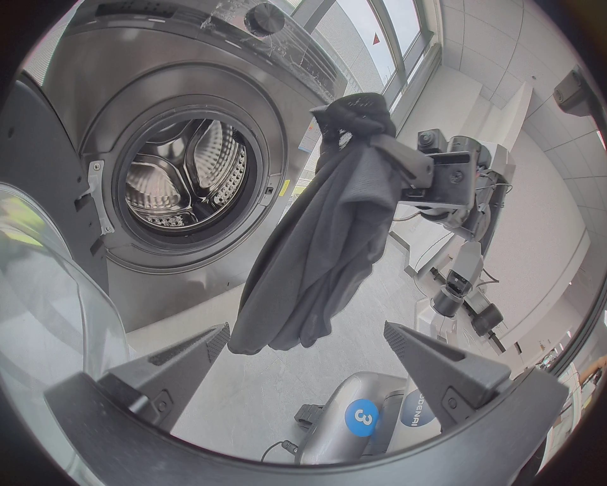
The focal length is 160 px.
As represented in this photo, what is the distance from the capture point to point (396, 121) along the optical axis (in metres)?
1.617

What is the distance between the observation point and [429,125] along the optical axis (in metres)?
1.529

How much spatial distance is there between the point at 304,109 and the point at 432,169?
329 mm

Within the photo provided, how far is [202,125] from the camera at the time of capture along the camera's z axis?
401 millimetres

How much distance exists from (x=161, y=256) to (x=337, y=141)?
1.345 ft

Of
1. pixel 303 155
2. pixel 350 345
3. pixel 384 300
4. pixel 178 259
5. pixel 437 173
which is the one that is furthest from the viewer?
pixel 384 300

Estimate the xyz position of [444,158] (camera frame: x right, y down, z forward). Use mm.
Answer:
(132, -78, 113)

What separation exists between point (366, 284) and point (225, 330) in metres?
1.224

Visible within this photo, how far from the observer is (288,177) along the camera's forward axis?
0.454m

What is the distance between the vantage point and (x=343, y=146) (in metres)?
0.106

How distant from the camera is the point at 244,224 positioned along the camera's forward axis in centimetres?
45.5

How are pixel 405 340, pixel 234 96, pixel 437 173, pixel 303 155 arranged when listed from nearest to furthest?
pixel 405 340 → pixel 437 173 → pixel 234 96 → pixel 303 155

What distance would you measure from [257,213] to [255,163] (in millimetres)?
153

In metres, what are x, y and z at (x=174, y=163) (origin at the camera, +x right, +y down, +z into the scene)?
(-0.412, -0.253, 0.409)

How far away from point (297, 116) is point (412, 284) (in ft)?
6.194

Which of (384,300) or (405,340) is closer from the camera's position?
(405,340)

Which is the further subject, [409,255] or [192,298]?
[409,255]

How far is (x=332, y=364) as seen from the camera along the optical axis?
593mm

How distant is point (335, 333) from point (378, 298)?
1.803 feet

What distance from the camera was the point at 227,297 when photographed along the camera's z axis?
62.2 cm

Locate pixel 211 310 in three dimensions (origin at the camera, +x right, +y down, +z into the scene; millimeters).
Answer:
(-348, 258, 553)

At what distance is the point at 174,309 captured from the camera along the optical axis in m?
0.436

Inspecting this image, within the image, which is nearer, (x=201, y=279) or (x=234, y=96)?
(x=234, y=96)
